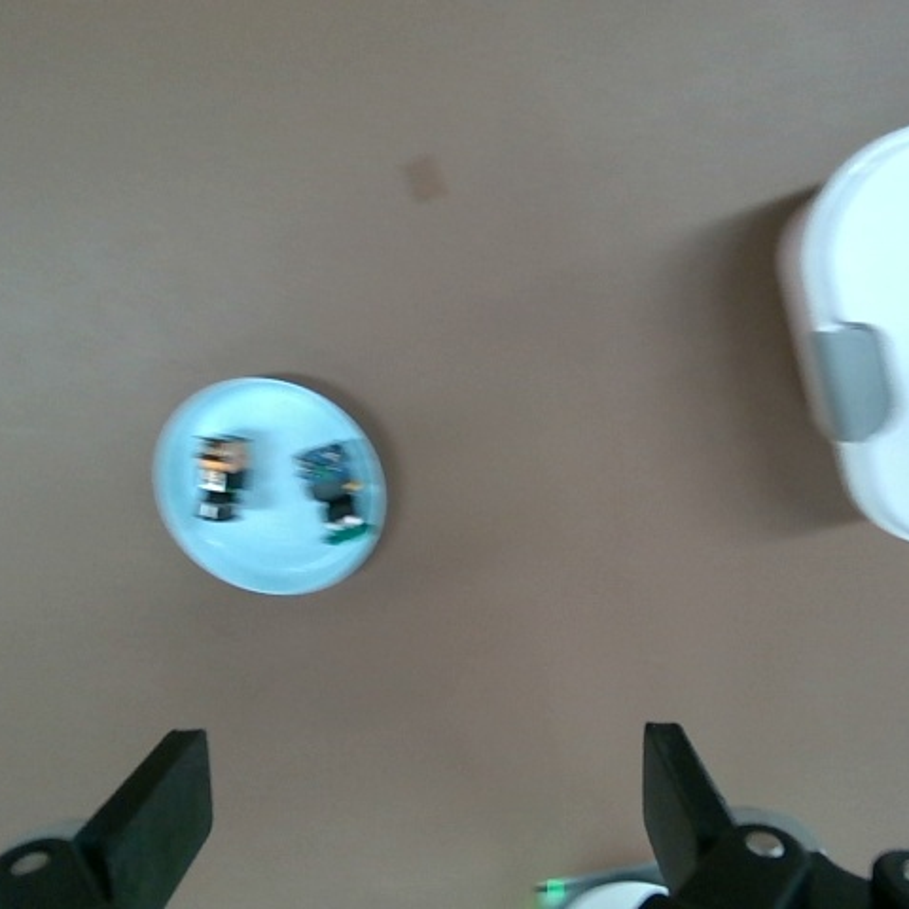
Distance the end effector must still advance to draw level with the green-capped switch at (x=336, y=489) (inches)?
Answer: Moving straight along its axis, the tool tip reaches the level of the green-capped switch at (x=336, y=489) after 16.2 inches.
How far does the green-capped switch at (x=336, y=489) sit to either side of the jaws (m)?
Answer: I need to move sideways to line up with the green-capped switch at (x=336, y=489), and the move is 0.101 meters left.
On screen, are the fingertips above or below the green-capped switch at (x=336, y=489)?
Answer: The fingertips appear below the green-capped switch at (x=336, y=489) in the image.
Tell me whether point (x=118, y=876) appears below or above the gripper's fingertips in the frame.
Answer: In the frame, point (x=118, y=876) is below the gripper's fingertips.
